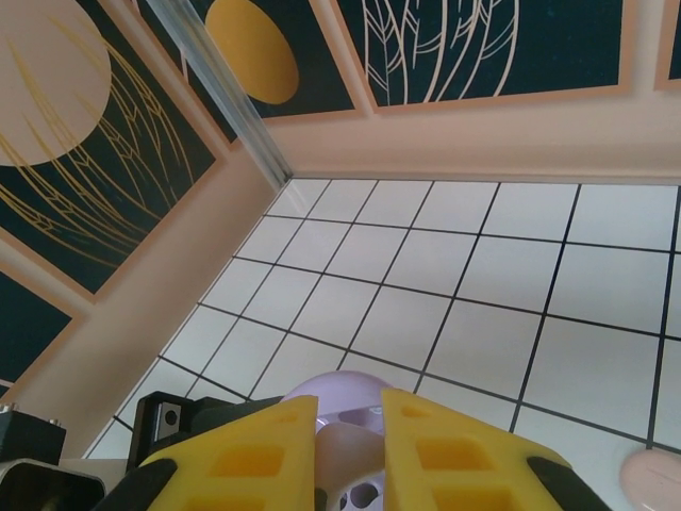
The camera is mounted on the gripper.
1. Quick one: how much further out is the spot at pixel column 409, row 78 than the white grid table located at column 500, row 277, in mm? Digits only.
81
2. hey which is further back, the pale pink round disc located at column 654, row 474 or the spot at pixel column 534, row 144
spot at pixel column 534, row 144
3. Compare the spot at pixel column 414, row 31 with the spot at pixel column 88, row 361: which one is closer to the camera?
spot at pixel column 414, row 31
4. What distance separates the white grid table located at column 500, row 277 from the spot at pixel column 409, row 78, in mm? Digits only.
295
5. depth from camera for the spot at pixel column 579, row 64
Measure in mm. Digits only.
455
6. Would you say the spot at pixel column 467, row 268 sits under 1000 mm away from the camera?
yes
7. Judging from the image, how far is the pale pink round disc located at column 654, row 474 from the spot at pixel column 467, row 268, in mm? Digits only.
267
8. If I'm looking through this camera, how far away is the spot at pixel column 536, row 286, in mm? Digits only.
462
